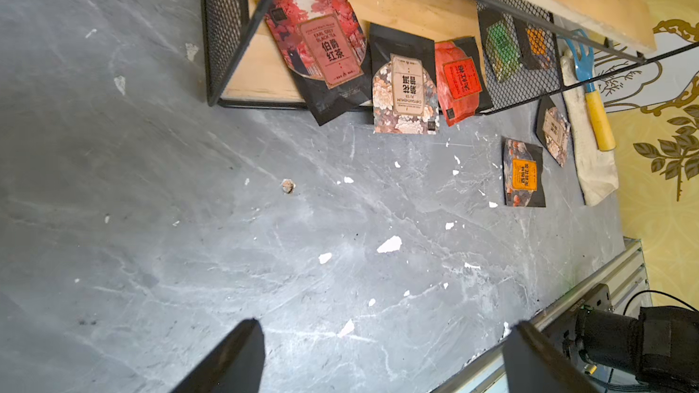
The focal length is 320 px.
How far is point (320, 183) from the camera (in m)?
0.247
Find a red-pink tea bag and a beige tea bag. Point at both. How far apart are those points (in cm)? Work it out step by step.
Red-pink tea bag: at (322, 50), depth ≈ 24.0 cm
Beige tea bag: at (404, 88), depth ≈ 28.5 cm
Gap in the image plane ≈ 6.9 cm
Depth gap = 28.5 − 24.0 = 4.5 cm
Distance = √(gap in the image plane² + depth gap²) = √(6.9² + 4.5²) = 8.2 cm
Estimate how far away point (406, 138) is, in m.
0.306
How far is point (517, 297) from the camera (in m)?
0.379
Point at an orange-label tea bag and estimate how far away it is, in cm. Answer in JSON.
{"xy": [525, 173], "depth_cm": 42.0}
